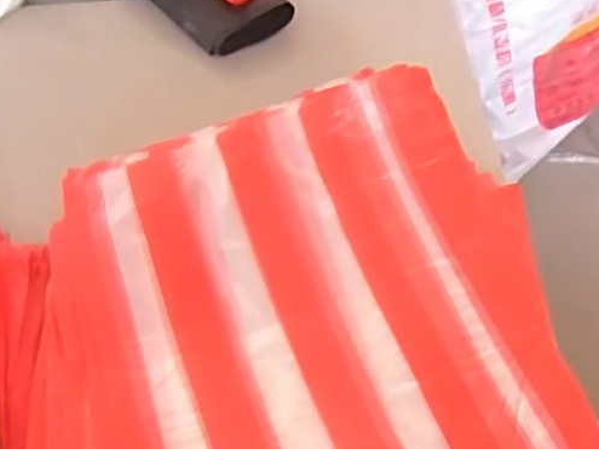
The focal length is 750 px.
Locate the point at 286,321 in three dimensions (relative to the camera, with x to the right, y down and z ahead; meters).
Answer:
(-0.010, 0.073, 0.549)

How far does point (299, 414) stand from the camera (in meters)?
0.50

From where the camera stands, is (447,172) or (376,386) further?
(447,172)

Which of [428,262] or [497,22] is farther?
[497,22]

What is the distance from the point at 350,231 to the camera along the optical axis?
58.7 cm

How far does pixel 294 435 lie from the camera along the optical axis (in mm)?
489

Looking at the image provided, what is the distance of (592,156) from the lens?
123.2 cm

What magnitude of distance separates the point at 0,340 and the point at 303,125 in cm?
29.1

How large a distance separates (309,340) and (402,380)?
74 mm

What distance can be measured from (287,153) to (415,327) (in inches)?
7.00

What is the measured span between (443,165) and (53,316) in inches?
12.81

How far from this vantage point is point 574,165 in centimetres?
121.9

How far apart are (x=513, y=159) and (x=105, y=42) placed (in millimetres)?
636

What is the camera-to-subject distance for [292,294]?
561mm

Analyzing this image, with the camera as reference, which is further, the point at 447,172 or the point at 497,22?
the point at 497,22

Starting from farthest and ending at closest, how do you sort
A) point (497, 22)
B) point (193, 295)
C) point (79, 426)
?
point (497, 22)
point (193, 295)
point (79, 426)

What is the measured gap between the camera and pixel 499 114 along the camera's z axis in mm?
1121

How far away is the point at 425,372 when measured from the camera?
0.52 metres

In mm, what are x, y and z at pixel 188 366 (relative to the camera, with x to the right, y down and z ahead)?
(-80, 102, 525)

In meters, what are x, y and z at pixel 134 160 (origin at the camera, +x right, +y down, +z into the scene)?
(-0.134, -0.050, 0.616)

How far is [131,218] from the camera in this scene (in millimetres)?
582

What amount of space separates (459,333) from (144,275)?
23.7 centimetres

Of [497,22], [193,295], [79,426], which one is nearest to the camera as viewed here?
[79,426]
